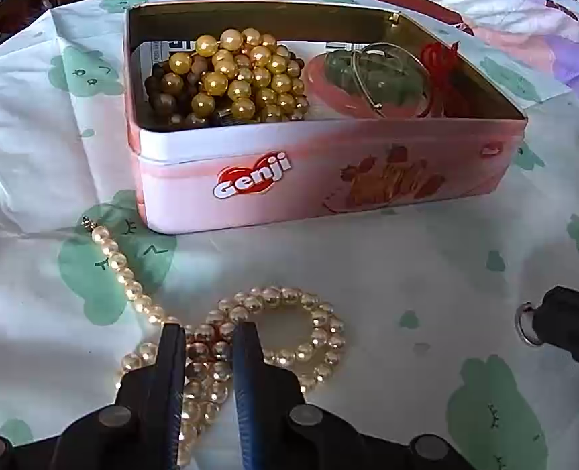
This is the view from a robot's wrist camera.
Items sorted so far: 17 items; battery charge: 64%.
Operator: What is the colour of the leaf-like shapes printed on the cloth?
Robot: The leaf-like shapes are green.
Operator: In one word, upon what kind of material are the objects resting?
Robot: Cloth
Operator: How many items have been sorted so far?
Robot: So far, 17 items have been sorted.
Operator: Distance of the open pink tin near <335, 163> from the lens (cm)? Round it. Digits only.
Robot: 16
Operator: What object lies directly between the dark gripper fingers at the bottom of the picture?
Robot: A string of pearl-like beads
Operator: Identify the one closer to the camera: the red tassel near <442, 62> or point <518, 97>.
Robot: red tassel near <442, 62>
